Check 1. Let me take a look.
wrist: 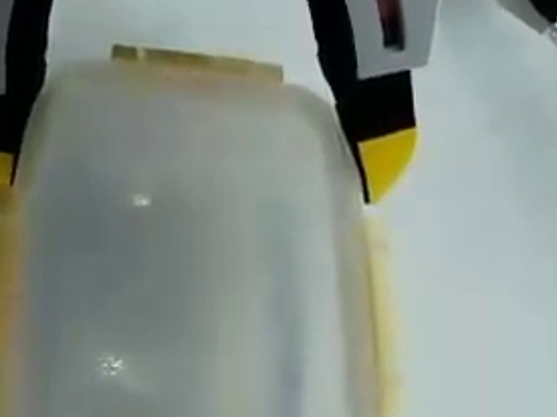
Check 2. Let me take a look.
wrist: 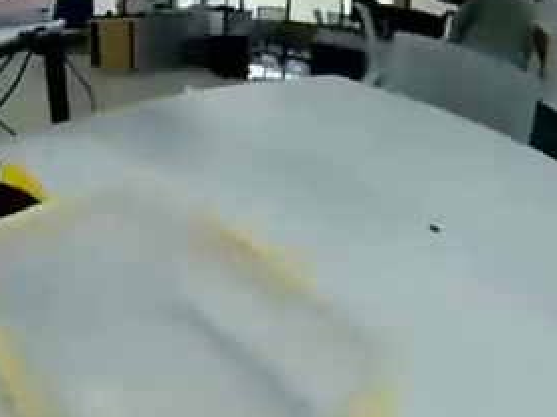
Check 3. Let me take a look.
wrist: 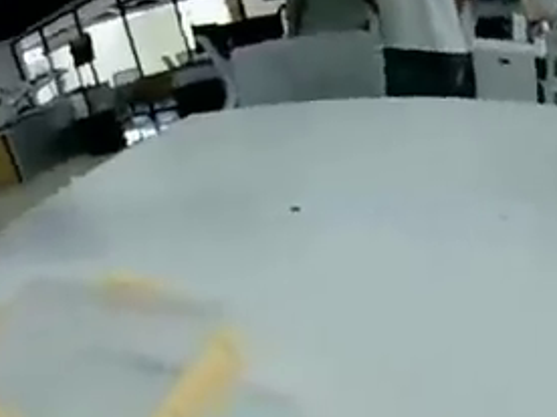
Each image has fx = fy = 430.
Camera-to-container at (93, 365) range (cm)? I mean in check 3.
Somewhere near 27.7 centimeters.
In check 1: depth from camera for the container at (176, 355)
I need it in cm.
The depth is 11.9 centimeters.
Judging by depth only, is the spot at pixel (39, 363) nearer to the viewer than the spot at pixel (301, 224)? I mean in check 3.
Yes
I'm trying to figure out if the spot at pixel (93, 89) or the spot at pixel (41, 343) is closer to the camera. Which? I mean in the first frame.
Pretty sure it's the spot at pixel (41, 343).
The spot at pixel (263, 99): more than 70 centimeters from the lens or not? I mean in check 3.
Yes
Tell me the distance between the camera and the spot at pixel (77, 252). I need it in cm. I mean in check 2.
About 28.4 centimeters from the camera.
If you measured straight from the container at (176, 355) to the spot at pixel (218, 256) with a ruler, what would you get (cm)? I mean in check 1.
That's roughly 3.5 centimeters.
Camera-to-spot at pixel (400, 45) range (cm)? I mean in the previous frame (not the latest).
That's 123.8 centimeters.
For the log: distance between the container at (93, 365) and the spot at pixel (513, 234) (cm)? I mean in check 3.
It comes to 38.2 centimeters.
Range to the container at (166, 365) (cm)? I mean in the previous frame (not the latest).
It's roughly 20.5 centimeters from the lens.
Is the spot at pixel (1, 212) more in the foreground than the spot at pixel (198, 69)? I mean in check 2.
Yes
